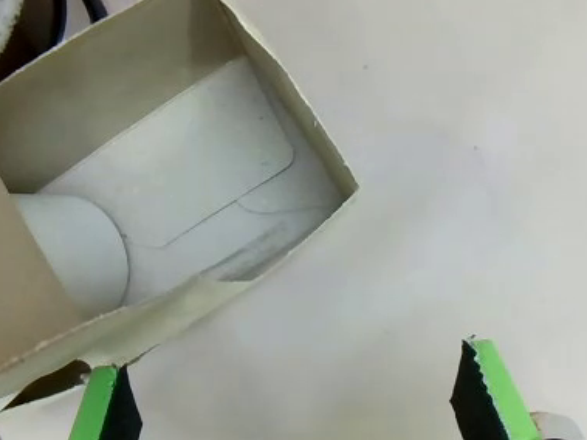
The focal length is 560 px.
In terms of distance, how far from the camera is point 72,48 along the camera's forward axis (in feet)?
0.546

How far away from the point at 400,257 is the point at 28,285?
0.504ft

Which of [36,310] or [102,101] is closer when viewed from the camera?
[36,310]

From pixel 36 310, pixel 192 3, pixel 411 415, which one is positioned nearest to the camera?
pixel 36 310

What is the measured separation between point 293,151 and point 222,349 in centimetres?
9.3

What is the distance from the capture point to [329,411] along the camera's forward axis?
9.33 inches

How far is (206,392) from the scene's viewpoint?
0.796 ft

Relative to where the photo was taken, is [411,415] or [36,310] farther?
[411,415]

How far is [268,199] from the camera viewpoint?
0.805 feet

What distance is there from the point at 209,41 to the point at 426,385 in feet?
0.562

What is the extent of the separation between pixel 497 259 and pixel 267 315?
0.104m

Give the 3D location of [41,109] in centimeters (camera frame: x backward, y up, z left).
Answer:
(-18.8, 4.1, 9.2)

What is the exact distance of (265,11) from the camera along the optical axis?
251 millimetres

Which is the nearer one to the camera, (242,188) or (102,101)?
(102,101)

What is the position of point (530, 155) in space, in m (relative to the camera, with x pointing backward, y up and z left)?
(-0.236, 0.029, -0.107)

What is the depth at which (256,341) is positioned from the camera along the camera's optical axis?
24.2cm

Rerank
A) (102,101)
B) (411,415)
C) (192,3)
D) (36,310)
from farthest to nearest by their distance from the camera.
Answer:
1. (411,415)
2. (102,101)
3. (192,3)
4. (36,310)

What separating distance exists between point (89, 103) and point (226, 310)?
107 millimetres

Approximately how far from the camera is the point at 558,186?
0.234 m

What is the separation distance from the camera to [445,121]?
0.241 metres

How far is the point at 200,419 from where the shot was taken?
24.2 cm

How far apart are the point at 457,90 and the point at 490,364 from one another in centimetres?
15.3

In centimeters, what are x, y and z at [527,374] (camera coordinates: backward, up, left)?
(-23.0, -6.8, -10.5)
